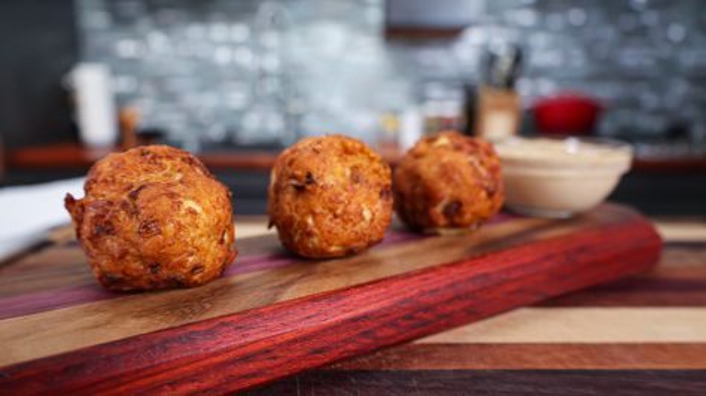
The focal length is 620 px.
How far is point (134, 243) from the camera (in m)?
0.192
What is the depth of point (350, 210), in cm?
21.3
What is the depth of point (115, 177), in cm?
19.8
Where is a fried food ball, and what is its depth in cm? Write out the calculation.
Location: (154, 221)
Edges: (66, 201), (233, 238)
Size in the image = √((233 − 66)² + (238 − 201)²) = 171 px
True size ≈ 5.4 cm
Distance from the camera = focal length × true size / size in the image = 620 × 5.4 / 171 = 19.6 cm
